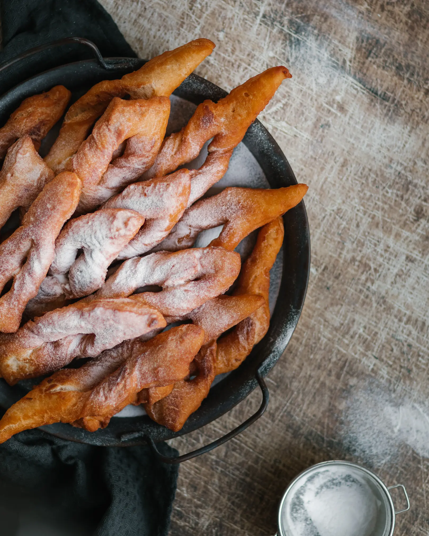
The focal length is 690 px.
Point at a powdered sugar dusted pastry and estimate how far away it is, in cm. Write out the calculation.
Position in the image: (132, 86)
Edges: (45, 158), (209, 40)
Apparent span = sqrt((209 - 45)^2 + (158 - 40)^2) = 202 px
Real span: about 13.6 cm
Distance = focal length * real span / apparent span = 690 * 13.6 / 202 = 46.5 cm
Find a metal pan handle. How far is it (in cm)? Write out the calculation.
Position in the image: (220, 439)
Edges: (161, 461), (269, 399)
Apparent span = sqrt((269 - 161)^2 + (461 - 399)^2) = 125 px
Real span: about 8.6 cm
Distance = focal length * real span / apparent span = 690 * 8.6 / 125 = 47.5 cm
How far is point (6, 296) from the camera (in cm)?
44.9
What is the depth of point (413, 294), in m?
0.554
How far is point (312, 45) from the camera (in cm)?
54.7
